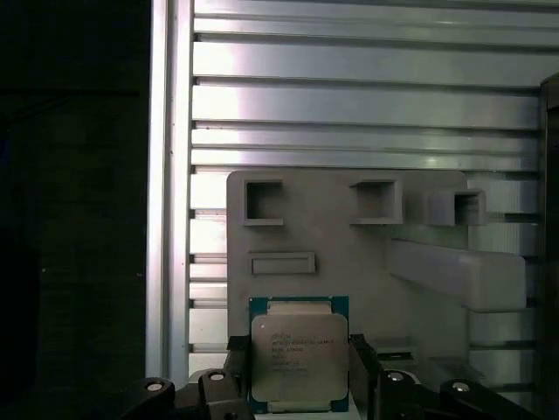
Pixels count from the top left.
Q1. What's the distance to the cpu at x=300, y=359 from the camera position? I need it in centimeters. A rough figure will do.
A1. 15 cm.

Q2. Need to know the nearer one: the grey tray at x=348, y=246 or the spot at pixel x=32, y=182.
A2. The grey tray at x=348, y=246.

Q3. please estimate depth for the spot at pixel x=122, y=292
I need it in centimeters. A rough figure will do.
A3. 111 cm.

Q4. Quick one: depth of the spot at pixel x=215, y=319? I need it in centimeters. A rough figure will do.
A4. 31 cm.

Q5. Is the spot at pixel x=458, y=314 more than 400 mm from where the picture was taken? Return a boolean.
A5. False

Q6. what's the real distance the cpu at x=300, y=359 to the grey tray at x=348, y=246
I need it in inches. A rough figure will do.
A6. 7 in.

